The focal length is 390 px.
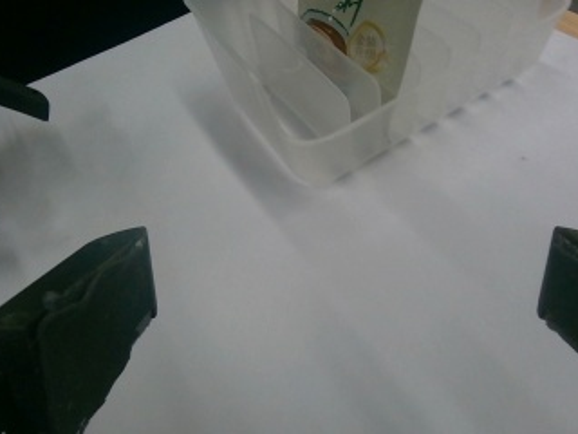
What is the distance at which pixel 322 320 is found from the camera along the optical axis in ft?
0.696

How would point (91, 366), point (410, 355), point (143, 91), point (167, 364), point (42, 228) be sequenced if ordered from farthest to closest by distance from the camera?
point (143, 91) > point (42, 228) > point (167, 364) > point (410, 355) > point (91, 366)

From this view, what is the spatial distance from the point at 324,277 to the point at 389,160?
96mm

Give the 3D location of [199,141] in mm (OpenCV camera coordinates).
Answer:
(-69, -58, 309)

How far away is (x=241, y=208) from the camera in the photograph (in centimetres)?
26.5

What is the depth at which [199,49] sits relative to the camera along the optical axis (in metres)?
0.382

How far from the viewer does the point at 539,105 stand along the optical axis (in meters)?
0.268

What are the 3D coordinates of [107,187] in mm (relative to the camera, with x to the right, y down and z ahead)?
(-134, -22, 300)

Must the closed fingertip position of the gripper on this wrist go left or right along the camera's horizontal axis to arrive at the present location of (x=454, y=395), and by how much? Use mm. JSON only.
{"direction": "right", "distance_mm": 62}

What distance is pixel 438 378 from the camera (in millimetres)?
185

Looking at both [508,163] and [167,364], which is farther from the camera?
[508,163]

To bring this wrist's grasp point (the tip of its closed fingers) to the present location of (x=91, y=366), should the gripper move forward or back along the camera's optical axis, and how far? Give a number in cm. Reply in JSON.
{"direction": "back", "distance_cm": 4.6}

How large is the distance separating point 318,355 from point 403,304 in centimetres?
5.3

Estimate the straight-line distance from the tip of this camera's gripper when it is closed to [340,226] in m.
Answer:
0.132

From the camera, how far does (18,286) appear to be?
0.864 feet

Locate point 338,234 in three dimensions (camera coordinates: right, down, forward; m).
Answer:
(0.031, 0.011, 0.240)

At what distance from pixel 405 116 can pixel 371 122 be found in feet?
0.103

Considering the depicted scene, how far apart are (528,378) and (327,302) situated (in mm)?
103

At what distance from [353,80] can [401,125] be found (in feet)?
0.139

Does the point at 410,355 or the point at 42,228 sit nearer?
the point at 410,355

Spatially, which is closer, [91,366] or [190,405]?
[91,366]

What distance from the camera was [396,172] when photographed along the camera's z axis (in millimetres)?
257

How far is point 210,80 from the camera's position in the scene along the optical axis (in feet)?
1.155

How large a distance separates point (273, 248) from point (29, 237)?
7.02 inches

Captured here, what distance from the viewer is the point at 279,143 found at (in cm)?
24.8

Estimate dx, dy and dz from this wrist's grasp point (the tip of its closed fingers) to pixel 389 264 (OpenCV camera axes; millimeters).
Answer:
(42, 21, 111)

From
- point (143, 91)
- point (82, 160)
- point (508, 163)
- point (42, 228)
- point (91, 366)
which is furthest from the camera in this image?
point (143, 91)
